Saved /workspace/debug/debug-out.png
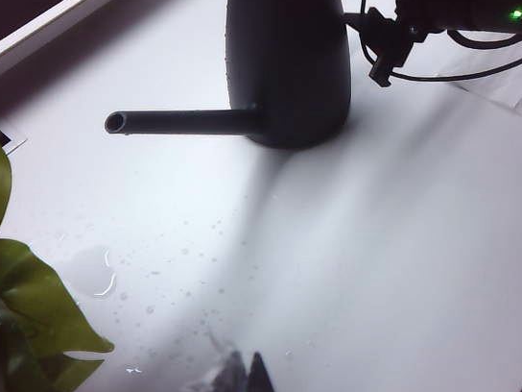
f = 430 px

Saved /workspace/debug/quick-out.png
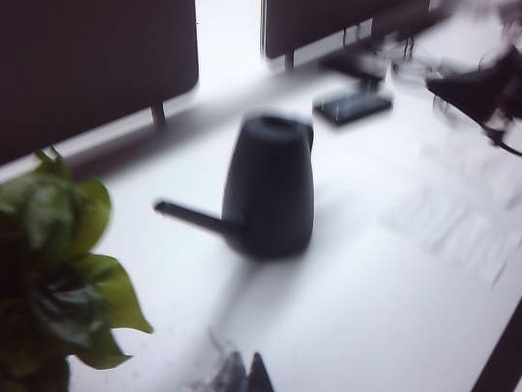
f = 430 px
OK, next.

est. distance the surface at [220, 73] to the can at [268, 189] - 0.607 m
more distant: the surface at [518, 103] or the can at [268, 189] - the can at [268, 189]
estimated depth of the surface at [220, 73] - 1.069 m
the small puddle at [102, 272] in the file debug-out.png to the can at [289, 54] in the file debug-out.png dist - 0.267 m
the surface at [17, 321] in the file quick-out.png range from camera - 0.268 m
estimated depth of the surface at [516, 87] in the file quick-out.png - 0.396 m
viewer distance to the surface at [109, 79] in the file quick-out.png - 0.747 m
